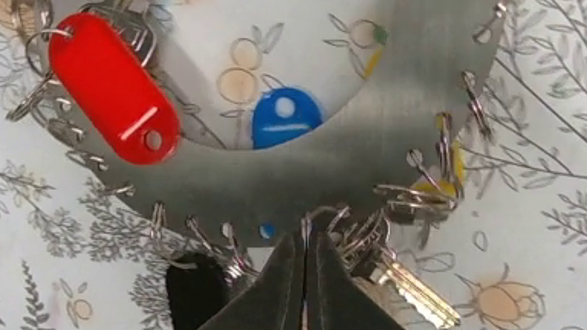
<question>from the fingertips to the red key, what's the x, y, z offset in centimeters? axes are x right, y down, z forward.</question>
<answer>(-6.3, -5.1, 2.5)</answer>
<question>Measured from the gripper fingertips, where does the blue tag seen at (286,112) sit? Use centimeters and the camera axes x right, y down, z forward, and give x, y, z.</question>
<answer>(-0.6, -3.7, 2.9)</answer>
